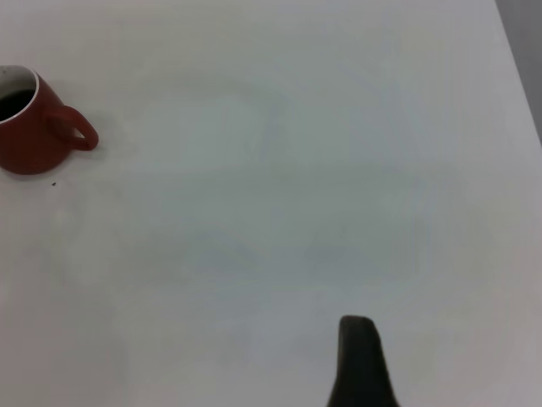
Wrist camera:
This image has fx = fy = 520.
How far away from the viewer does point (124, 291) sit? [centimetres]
50.2 centimetres.
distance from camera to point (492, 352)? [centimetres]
46.3 centimetres.
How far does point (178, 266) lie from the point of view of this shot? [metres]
0.512 metres.
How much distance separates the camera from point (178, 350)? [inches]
18.6 inches.
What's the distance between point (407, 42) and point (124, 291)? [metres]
0.437 metres.
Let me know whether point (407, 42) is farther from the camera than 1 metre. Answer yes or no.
No.
